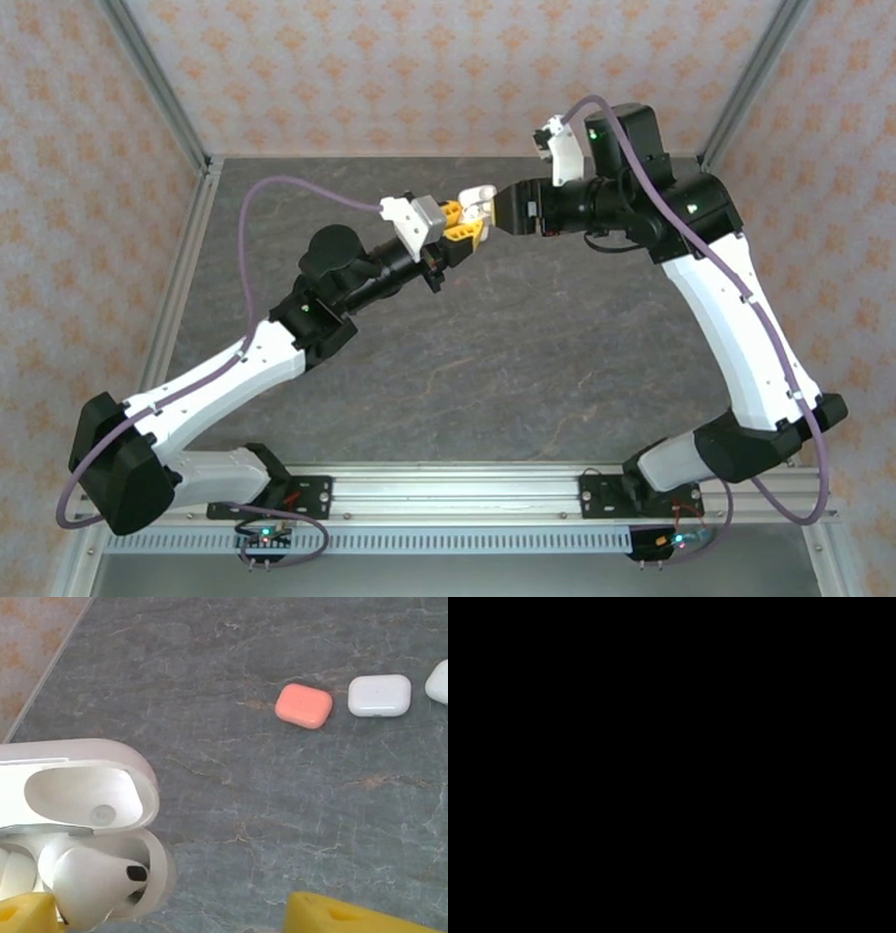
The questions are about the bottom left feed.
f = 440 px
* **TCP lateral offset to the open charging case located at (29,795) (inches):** left 1.2
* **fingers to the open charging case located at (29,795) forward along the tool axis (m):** 0.012
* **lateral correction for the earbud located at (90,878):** left
